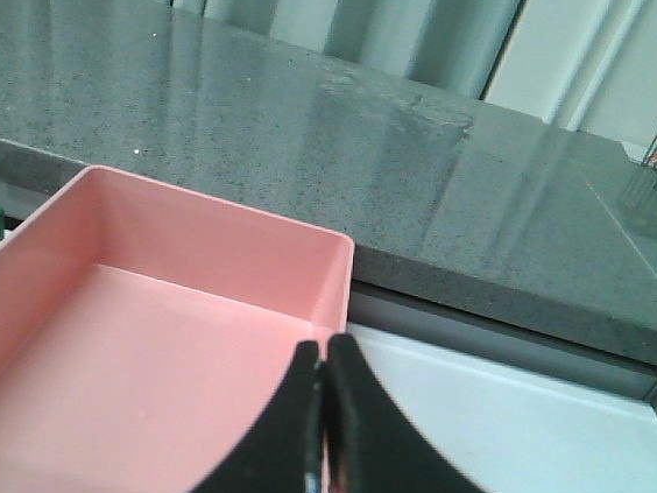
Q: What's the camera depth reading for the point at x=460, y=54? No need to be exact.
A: ~108 cm
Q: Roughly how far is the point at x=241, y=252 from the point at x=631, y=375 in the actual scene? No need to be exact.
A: ~41 cm
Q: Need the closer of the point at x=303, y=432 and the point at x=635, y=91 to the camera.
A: The point at x=303, y=432
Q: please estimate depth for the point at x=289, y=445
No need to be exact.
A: ~8 cm
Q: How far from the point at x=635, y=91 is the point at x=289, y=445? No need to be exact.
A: ~118 cm
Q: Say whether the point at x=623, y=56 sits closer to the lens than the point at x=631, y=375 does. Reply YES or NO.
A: NO
